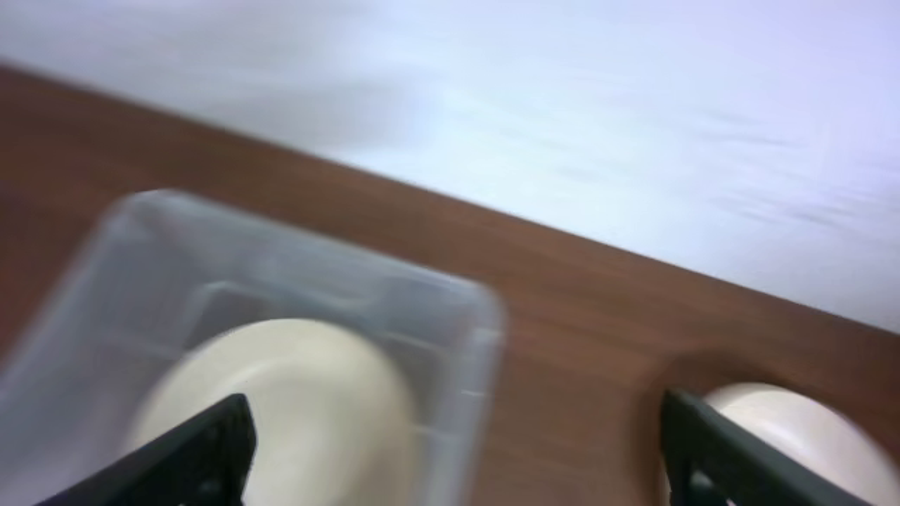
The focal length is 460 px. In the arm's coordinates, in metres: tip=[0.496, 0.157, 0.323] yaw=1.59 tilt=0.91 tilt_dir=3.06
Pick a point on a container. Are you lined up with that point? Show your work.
Container: pixel (189, 269)
Spot straight below the gripper: (396, 467)
Error right in the picture ≈ -0.191 m
Error up in the picture ≈ 0.155 m
Picture right, in the arm's axes = (cos(yaw), sin(yaw)) = (cos(1.59), sin(1.59)) = (-0.019, 1.000)
Picture up, in the arm's axes = (-sin(yaw), cos(yaw)) = (-1.000, -0.019)
Move = error right × picture right + error up × picture up = -0.191 × (-0.019, 1.000) + 0.155 × (-1.000, -0.019) = (-0.151, -0.194) m
Goal = tip + move = (0.496, 0.157) + (-0.151, -0.194) = (0.345, -0.037) m
Length of the move = √((-0.151)² + (-0.194)²) = 0.246 m
Lined up (within 0.02 m)? 0.246 ≥ 0.02, so no
